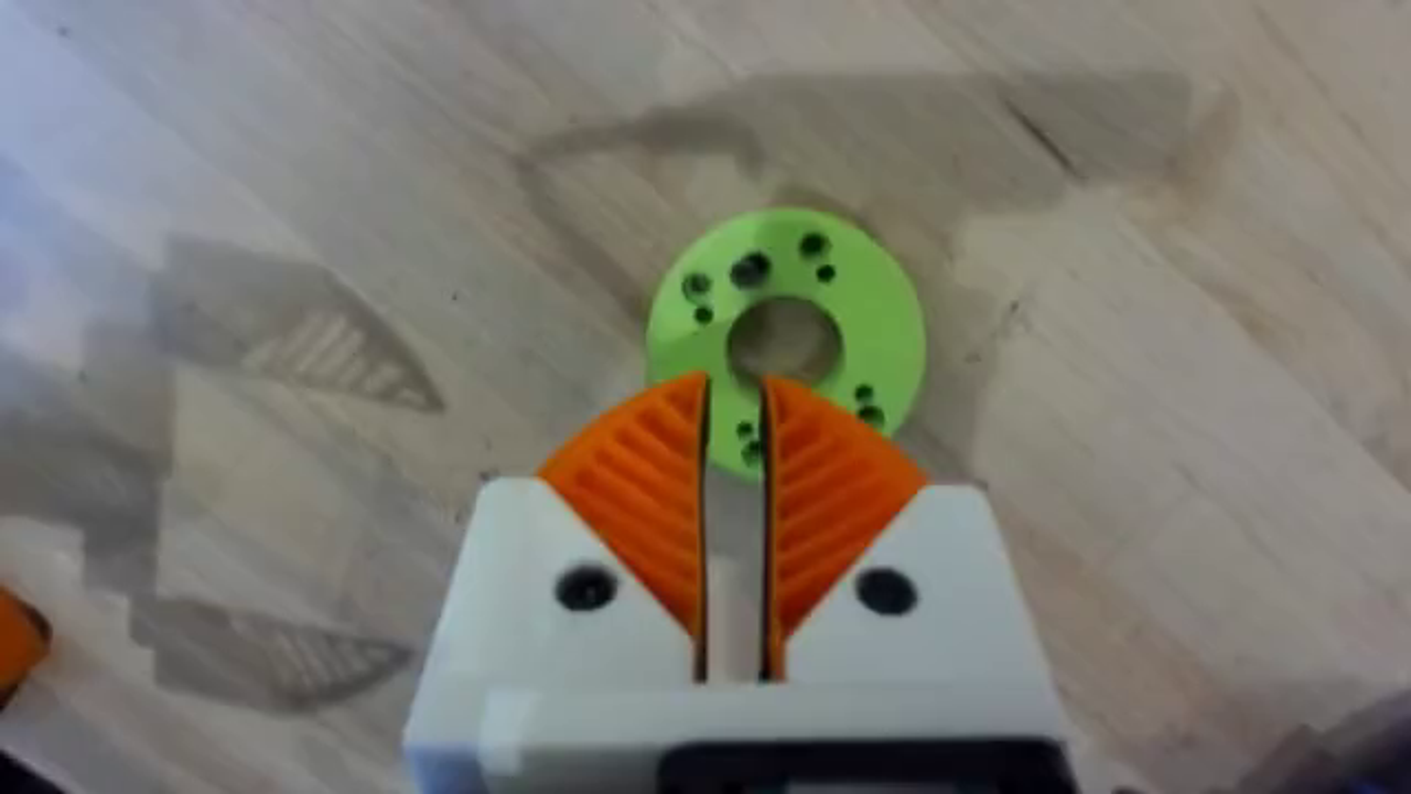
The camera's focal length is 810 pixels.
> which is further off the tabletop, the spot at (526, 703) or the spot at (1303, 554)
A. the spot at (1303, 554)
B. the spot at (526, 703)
B.
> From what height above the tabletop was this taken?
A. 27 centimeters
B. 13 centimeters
A.
